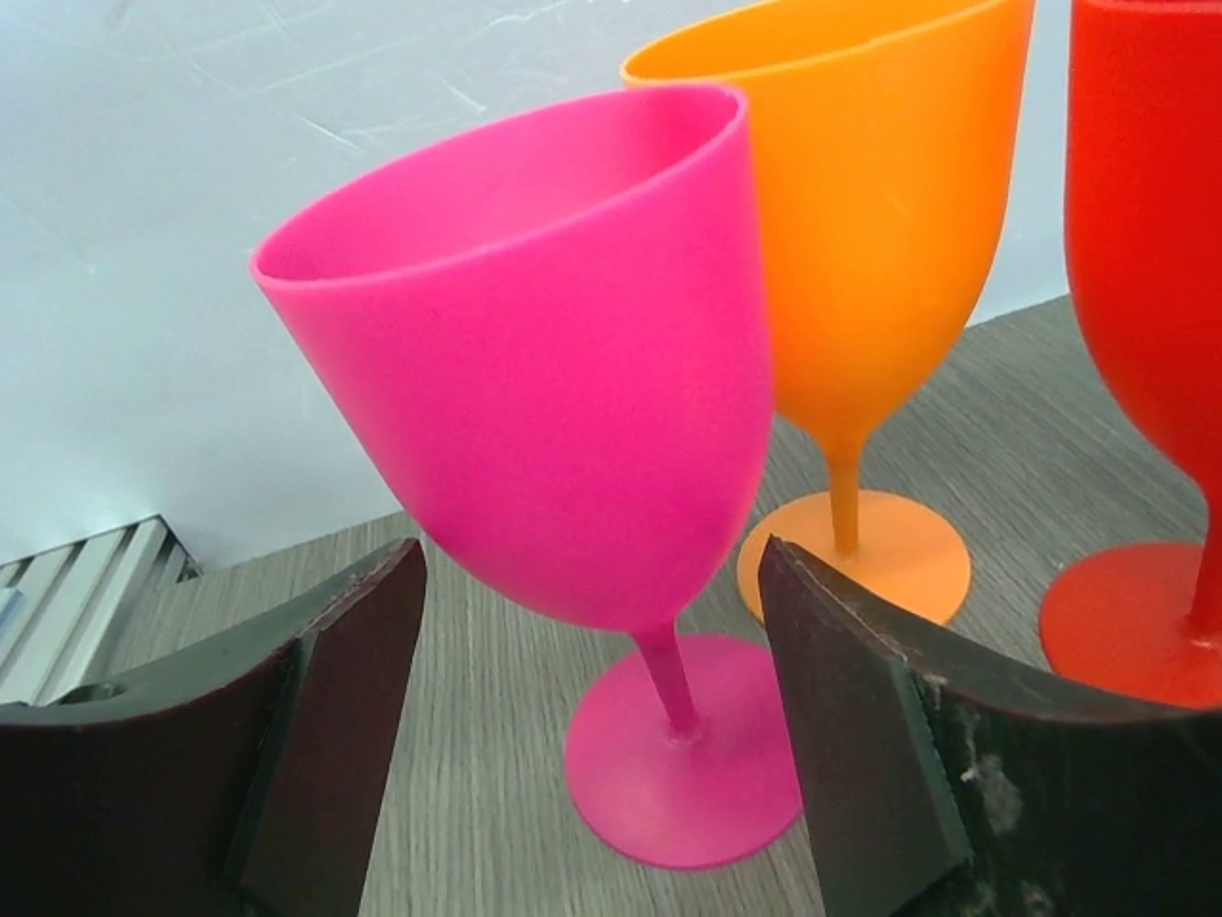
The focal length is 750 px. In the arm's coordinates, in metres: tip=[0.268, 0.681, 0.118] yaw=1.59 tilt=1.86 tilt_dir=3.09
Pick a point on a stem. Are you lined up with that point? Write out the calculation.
Stem: pixel (659, 644)
Going straight down, the gripper lands at: (668, 816)
Error right in the picture ≈ 0.009 m
Error up in the picture ≈ 0.005 m
Picture right, in the arm's axes = (cos(yaw), sin(yaw)) = (cos(1.59), sin(1.59)) = (-0.019, 1.000)
Picture up, in the arm's axes = (-sin(yaw), cos(yaw)) = (-1.000, -0.019)
Move = error right · picture right + error up · picture up = 0.009 · (-0.019, 1.000) + 0.005 · (-1.000, -0.019) = (-0.005, 0.009) m
Target = tip + move = (0.268, 0.681) + (-0.005, 0.009) = (0.263, 0.690) m
Distance to move = √((-0.005)² + 0.009²) = 0.010 m
Lined up (within 0.02 m)? 0.010 < 0.02, so yes
